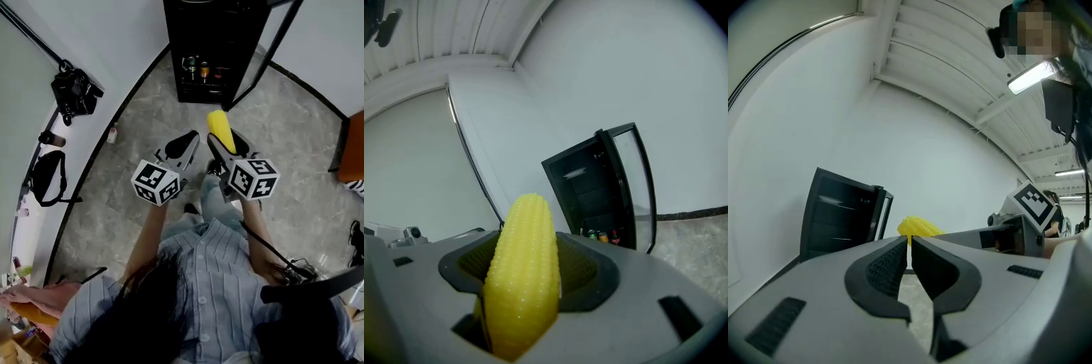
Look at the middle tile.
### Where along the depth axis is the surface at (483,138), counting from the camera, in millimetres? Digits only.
835

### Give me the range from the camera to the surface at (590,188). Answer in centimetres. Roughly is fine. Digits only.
88

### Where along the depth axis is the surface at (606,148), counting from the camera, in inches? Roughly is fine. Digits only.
19

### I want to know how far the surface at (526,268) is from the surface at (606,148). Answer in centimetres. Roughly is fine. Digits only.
57

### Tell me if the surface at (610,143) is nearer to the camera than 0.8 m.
Yes

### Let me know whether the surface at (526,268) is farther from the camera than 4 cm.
Yes

